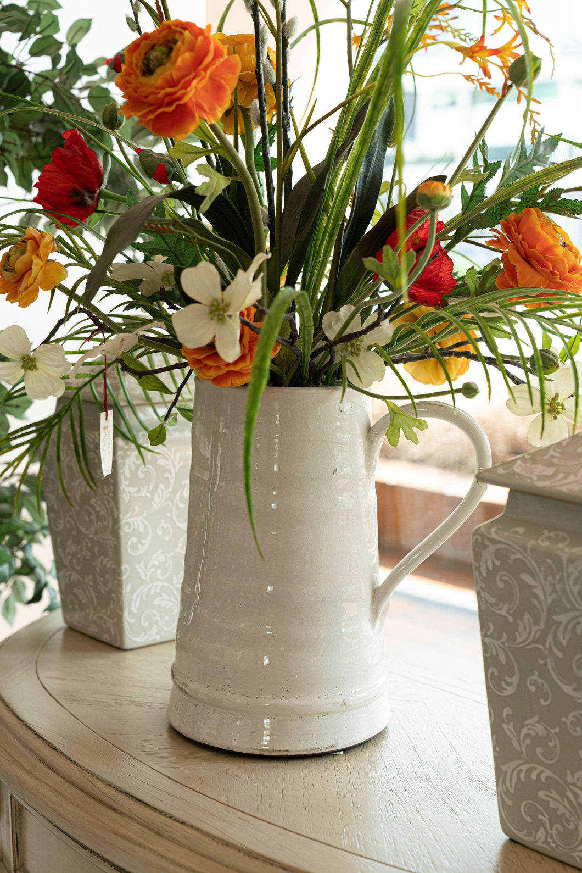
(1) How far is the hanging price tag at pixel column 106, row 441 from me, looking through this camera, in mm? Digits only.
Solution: 927
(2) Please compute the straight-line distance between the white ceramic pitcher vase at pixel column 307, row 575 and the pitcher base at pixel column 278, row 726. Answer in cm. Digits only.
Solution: 11.2
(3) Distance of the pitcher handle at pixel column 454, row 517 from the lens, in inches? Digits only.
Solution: 34.9
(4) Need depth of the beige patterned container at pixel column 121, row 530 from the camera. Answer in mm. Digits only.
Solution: 1084
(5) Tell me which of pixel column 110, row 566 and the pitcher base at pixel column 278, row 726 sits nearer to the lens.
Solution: pitcher base at pixel column 278, row 726
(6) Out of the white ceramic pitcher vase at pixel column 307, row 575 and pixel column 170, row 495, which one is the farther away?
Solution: pixel column 170, row 495
